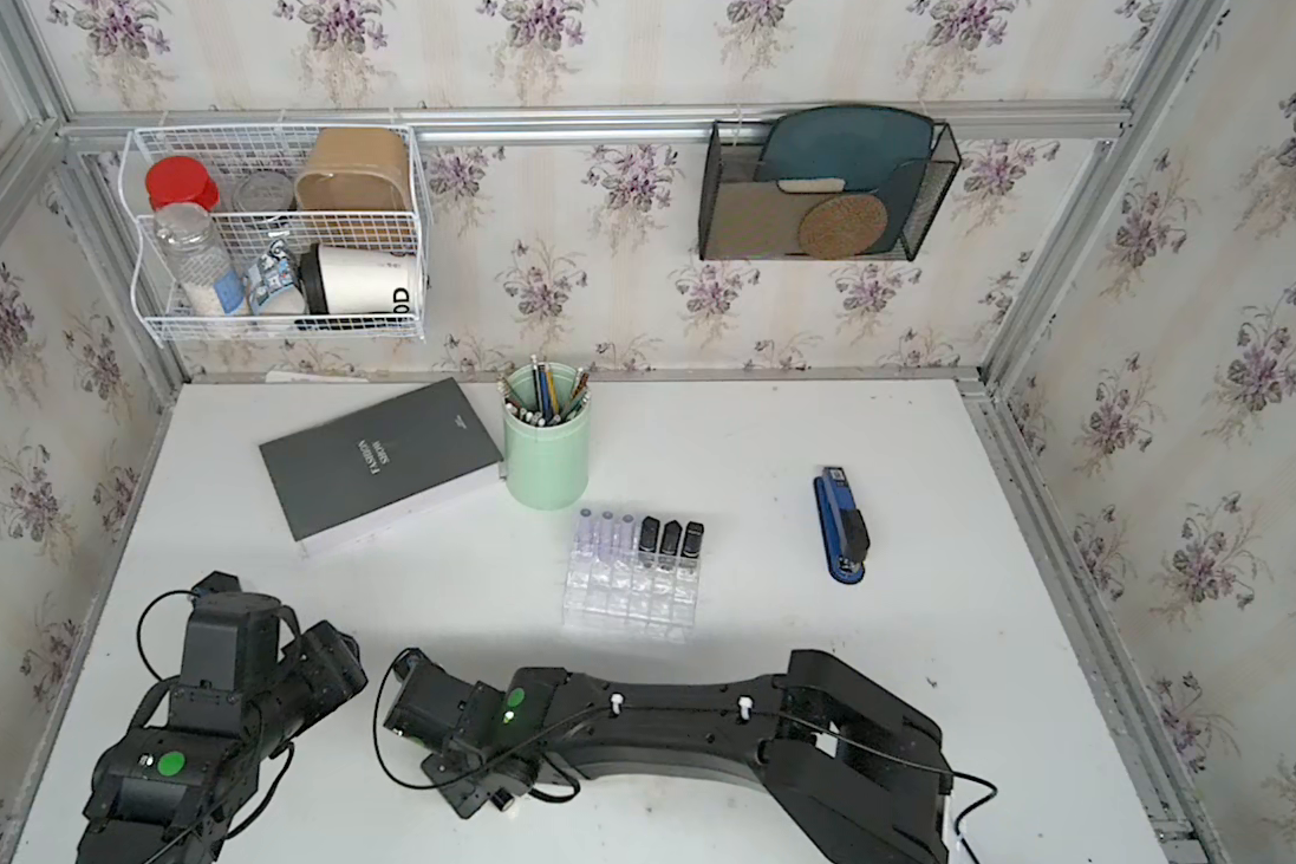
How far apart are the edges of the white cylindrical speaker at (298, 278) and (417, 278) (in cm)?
12.6
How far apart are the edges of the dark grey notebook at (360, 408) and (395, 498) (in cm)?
14.8
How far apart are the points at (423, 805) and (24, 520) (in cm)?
52.7
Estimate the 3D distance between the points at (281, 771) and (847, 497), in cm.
70.9
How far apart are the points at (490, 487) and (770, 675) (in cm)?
61.0
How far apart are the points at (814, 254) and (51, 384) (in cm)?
89.7
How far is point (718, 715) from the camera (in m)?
0.53
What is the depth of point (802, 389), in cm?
123.5
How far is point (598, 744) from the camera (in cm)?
58.3
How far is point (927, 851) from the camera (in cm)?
49.6
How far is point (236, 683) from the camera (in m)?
0.57
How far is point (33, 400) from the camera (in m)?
0.95
